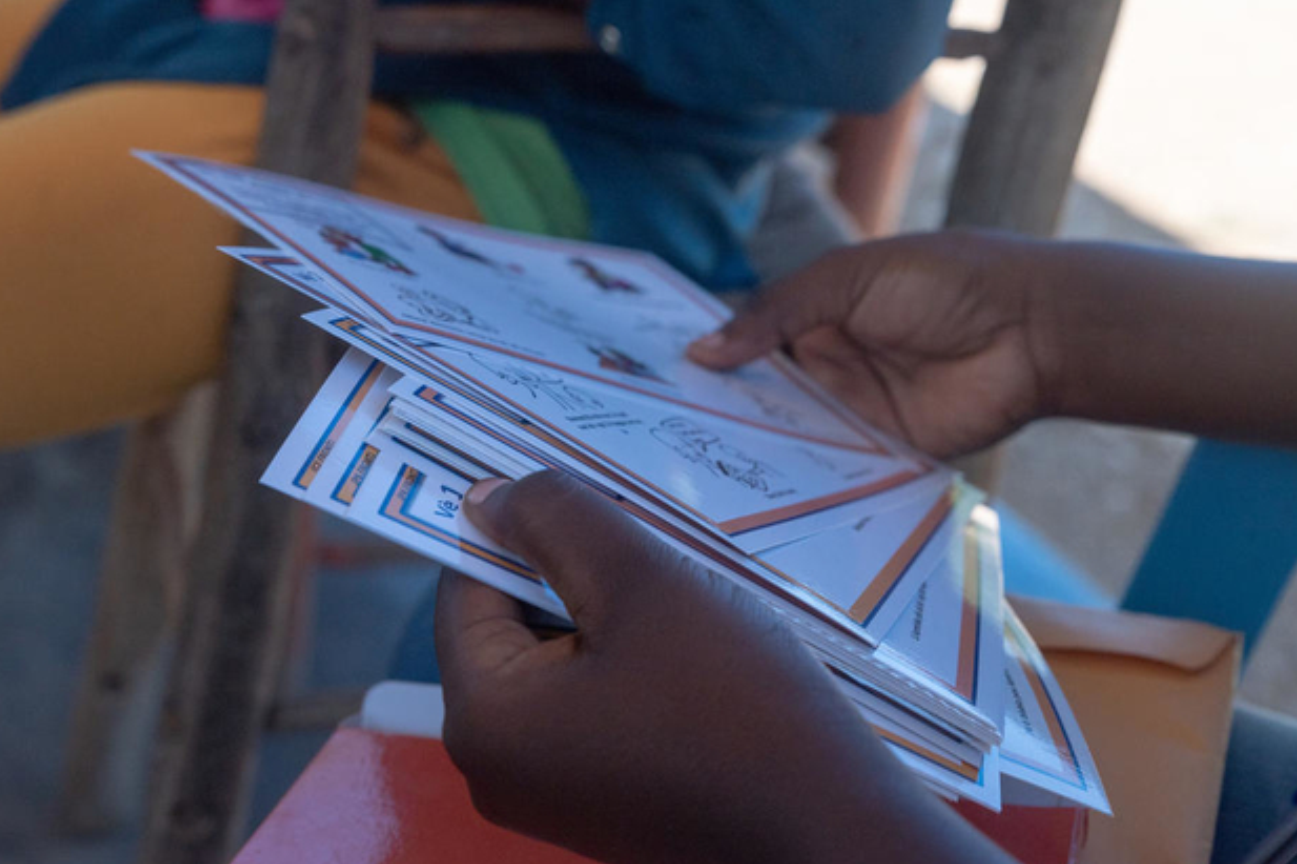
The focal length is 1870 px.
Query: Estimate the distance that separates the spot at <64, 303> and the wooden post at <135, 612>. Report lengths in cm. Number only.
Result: 32.0
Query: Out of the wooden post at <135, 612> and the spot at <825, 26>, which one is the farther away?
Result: wooden post at <135, 612>
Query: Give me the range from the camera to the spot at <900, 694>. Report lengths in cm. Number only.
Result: 39.3
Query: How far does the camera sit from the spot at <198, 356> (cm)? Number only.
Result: 65.0
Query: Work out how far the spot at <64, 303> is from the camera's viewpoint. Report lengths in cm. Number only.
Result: 60.4
